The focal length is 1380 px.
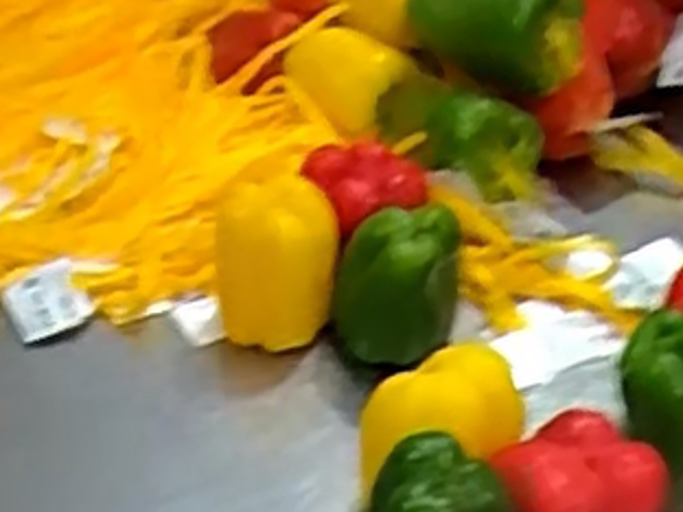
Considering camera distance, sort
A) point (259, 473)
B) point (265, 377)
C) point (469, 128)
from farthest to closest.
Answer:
point (469, 128) → point (265, 377) → point (259, 473)

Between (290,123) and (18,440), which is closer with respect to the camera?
(18,440)

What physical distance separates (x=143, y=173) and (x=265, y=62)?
0.127 meters

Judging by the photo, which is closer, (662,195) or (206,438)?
(206,438)

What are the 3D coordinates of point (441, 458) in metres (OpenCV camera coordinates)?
(0.046, 0.094, 0.639)

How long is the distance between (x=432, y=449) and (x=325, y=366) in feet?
0.832

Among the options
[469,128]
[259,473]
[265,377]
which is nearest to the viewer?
[259,473]

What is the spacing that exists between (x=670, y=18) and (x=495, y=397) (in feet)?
1.661

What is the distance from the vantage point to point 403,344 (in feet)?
2.916

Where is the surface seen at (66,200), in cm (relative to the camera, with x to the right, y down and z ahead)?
(-20.2, -4.1, 100.9)

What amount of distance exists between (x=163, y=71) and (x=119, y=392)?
1.038ft

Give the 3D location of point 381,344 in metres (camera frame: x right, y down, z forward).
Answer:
(0.026, 0.057, 0.893)

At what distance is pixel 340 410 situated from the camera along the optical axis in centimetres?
85.4

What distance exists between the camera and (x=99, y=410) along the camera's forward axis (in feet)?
2.832

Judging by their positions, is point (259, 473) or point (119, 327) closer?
point (259, 473)

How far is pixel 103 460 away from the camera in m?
0.824

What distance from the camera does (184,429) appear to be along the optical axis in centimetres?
83.8

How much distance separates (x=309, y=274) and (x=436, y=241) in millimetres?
84

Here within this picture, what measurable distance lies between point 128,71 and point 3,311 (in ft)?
0.801

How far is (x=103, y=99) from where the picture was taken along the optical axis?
1.048 m

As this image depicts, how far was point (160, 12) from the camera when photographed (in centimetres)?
124.9

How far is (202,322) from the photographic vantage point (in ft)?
3.005

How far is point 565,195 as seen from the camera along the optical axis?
1053 millimetres
